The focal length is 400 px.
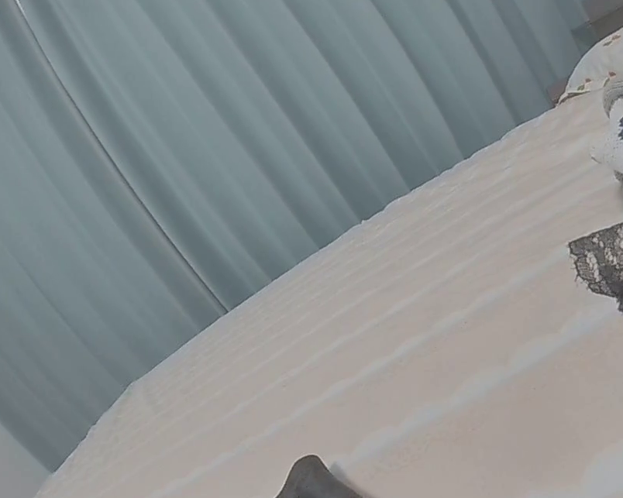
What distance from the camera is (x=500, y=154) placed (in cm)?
66.6

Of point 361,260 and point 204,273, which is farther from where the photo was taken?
point 204,273

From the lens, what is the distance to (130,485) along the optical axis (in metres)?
0.370

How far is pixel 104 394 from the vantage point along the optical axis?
1738 millimetres

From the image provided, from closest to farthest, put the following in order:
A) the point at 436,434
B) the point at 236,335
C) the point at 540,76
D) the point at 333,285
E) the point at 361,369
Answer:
the point at 436,434 < the point at 361,369 < the point at 333,285 < the point at 236,335 < the point at 540,76

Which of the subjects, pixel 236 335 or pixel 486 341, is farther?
pixel 236 335

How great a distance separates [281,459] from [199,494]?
0.081 meters

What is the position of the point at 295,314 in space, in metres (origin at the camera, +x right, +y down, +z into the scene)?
(-0.022, 0.086, 0.541)

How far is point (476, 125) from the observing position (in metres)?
1.216

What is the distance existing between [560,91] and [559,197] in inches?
43.39

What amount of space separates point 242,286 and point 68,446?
1422mm

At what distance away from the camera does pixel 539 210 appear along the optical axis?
30.3 cm

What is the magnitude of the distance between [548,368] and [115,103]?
5.268ft

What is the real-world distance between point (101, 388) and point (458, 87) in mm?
1874

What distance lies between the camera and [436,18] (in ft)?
3.844

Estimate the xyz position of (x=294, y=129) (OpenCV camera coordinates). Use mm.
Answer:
(-60, -382, 1328)

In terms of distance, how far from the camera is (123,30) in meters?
1.349

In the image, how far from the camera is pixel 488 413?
138mm

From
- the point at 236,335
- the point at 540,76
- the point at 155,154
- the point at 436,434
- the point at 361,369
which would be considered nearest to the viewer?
the point at 436,434

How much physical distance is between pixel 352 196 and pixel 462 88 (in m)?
0.489

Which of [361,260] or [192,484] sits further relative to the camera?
[361,260]

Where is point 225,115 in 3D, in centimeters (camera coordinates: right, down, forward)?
(-29.0, -43.7, 135.8)

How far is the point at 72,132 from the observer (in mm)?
1463
